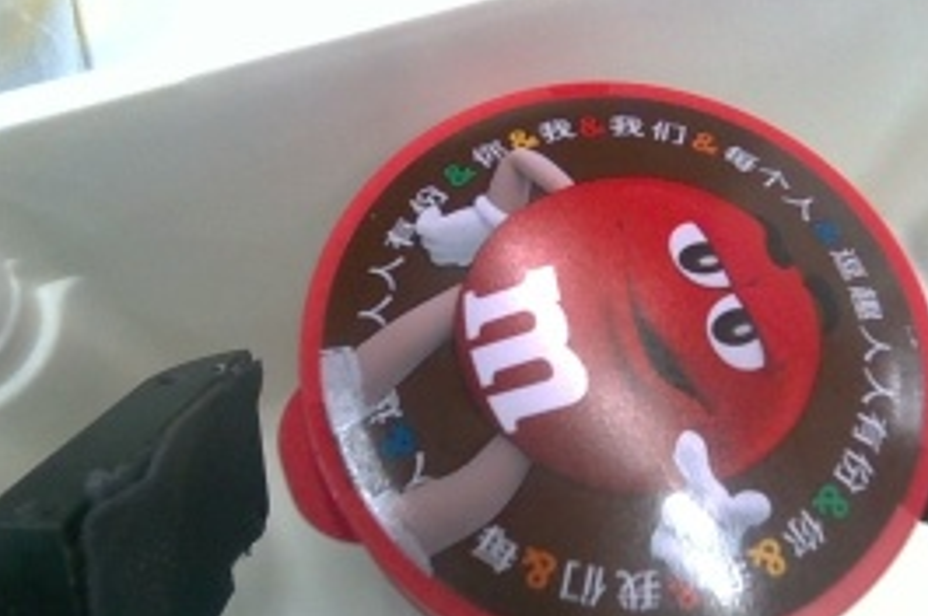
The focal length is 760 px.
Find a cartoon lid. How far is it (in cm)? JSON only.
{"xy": [621, 379], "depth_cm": 7.1}
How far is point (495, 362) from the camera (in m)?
0.072
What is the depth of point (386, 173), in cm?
8.2
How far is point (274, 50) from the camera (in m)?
0.081
